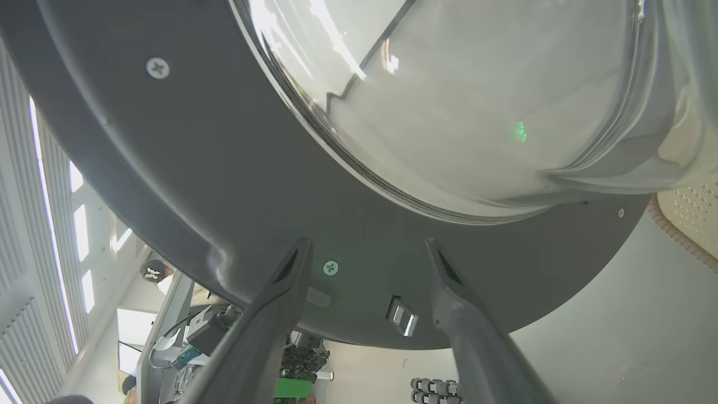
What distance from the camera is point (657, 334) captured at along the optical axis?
1.154 ft

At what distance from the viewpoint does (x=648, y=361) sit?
1.146ft

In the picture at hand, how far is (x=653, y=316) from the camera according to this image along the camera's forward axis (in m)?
0.361
